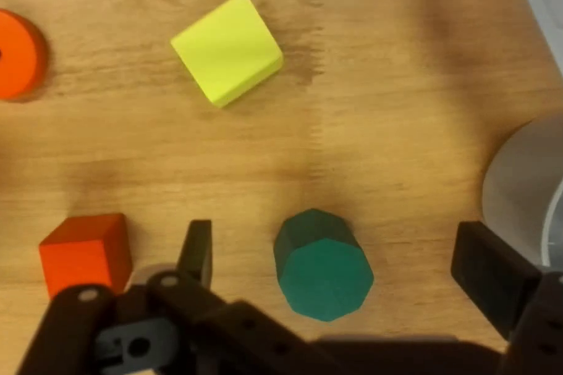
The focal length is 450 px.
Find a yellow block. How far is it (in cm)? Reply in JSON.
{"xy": [227, 49], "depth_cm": 17.3}
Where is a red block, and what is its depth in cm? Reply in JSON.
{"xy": [78, 264], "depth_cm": 18.8}
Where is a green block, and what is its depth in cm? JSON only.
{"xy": [325, 277], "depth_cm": 18.6}
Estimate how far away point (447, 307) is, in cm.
23.6
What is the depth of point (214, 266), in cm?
22.7
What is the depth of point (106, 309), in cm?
10.3
